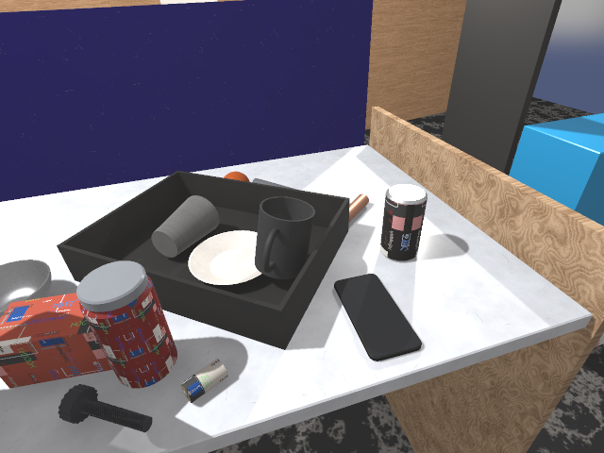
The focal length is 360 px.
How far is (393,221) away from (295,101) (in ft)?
1.867

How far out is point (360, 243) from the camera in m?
0.671

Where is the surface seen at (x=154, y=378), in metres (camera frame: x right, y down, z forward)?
(-0.180, 0.186, 0.432)

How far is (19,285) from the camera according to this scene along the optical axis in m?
0.585

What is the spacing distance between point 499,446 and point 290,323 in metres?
0.650

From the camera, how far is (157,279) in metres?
0.508

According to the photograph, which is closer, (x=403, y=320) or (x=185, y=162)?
(x=403, y=320)

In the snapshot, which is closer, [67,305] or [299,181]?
[67,305]

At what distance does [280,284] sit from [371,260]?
168mm

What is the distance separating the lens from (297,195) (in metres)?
0.699

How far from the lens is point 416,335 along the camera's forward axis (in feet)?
1.571

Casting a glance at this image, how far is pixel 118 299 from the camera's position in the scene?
36.1 cm

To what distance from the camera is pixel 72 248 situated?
1.845 feet

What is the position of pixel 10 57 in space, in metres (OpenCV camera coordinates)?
(-0.630, -0.367, 0.769)

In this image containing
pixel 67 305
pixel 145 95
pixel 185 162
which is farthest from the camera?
pixel 185 162

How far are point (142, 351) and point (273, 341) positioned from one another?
16.0cm

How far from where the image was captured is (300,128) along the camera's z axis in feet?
3.441

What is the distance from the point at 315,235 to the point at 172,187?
1.122 ft

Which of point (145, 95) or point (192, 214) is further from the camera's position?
point (145, 95)

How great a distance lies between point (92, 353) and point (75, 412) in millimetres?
68

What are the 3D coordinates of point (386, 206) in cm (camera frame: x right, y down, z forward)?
(13.9, -3.3, 58.5)

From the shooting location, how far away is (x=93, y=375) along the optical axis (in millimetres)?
456

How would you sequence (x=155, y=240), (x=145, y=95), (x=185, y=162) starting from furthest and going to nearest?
(x=185, y=162) → (x=145, y=95) → (x=155, y=240)
